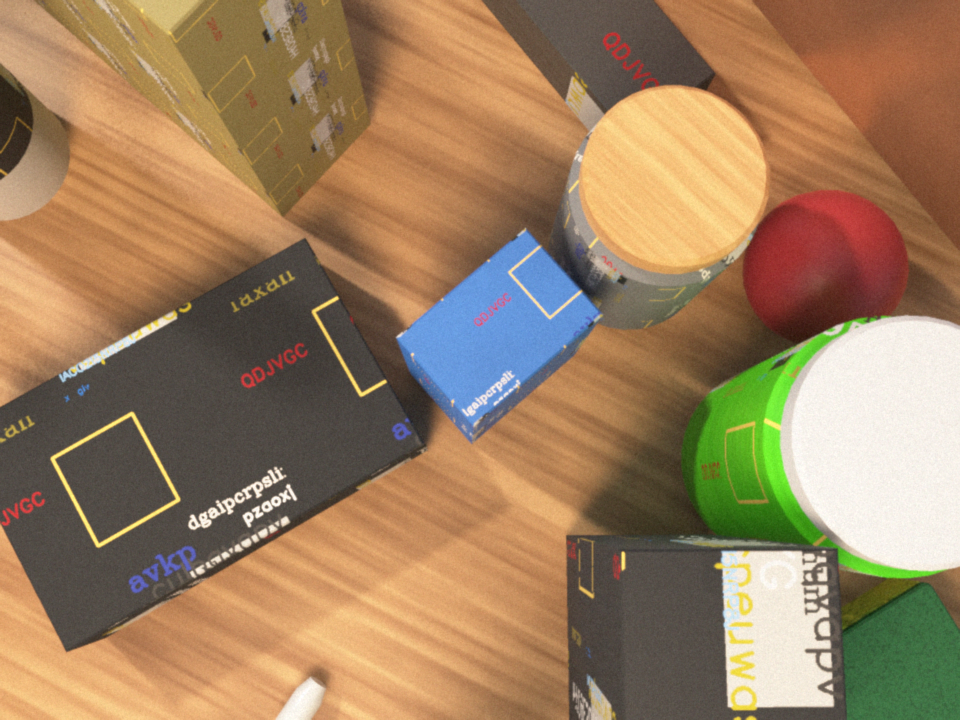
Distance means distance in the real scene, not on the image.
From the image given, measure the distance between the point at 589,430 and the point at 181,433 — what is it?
0.574 feet

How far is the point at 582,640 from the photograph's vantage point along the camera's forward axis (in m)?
0.38

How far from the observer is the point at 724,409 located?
38.2 centimetres

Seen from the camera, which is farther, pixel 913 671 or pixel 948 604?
pixel 948 604

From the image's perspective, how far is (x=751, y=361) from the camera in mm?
454

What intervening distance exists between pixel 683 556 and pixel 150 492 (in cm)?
21.8

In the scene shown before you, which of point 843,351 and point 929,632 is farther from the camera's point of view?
point 929,632

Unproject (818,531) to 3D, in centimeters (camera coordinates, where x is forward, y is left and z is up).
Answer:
(31.3, -10.6, -5.3)

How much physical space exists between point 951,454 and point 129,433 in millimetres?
298

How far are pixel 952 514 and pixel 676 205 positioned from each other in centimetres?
13.1

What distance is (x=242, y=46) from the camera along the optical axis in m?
0.32

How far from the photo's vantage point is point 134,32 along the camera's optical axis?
0.33 metres

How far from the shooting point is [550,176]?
1.527ft

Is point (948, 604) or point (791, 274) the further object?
point (948, 604)

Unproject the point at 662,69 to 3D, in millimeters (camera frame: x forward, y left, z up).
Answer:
(435, -79, 126)

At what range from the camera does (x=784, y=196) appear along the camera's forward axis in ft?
1.53

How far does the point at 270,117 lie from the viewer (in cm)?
37.4
